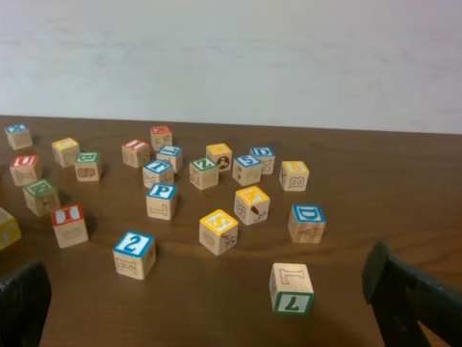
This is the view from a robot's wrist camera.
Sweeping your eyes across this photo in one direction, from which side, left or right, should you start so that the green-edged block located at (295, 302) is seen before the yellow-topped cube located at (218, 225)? Right
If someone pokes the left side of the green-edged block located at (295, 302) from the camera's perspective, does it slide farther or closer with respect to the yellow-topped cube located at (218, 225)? Farther
